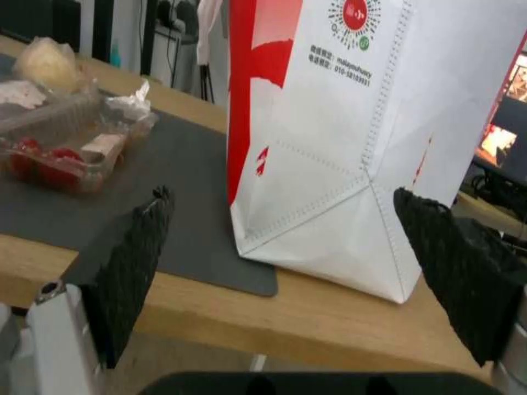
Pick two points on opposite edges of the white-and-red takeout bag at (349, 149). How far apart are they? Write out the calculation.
True size ≈ 24.8 cm
Endpoints: (228, 148), (473, 151)
Size in the image = √((473 − 228)² + (151 − 148)²) = 245 px
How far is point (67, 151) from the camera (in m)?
0.262
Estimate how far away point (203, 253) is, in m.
0.270
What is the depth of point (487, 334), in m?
0.083
